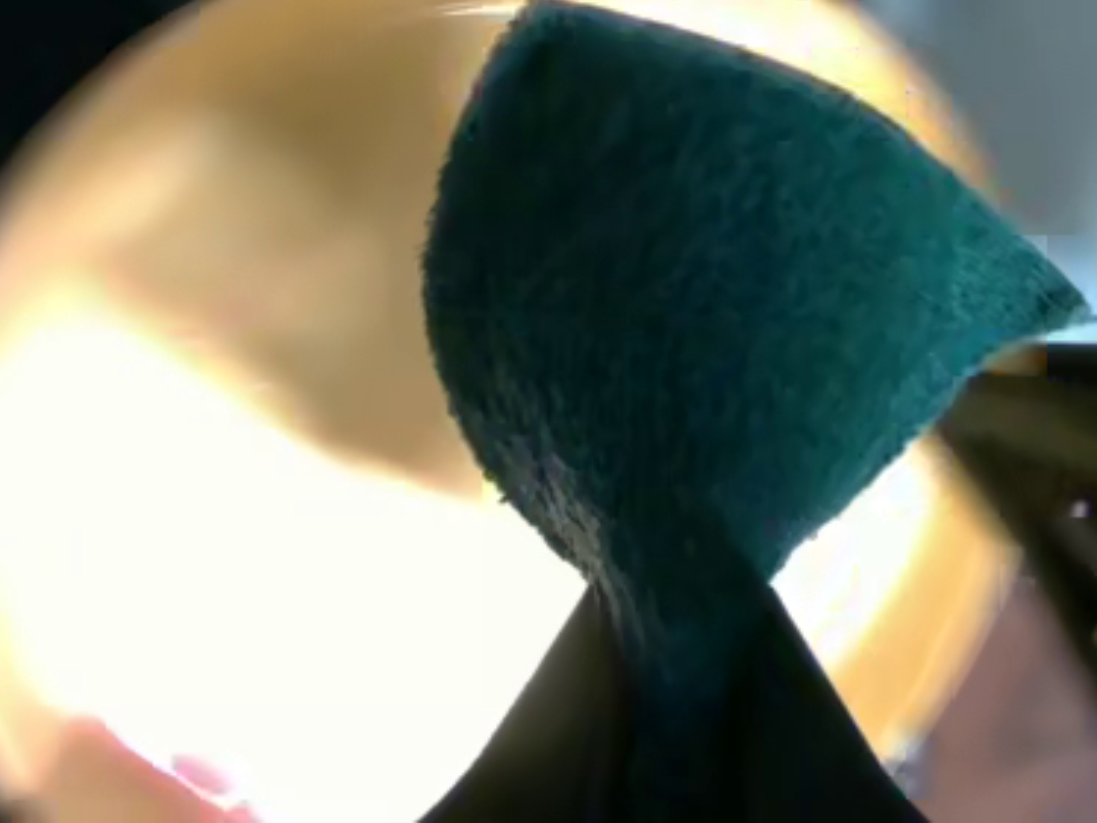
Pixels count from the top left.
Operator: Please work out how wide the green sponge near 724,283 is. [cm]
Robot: 5.1 cm.
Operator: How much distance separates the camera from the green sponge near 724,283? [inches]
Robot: 3.3 in.
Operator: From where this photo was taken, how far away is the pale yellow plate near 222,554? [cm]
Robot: 16.5 cm.
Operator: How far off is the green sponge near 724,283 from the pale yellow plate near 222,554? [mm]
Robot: 126 mm.
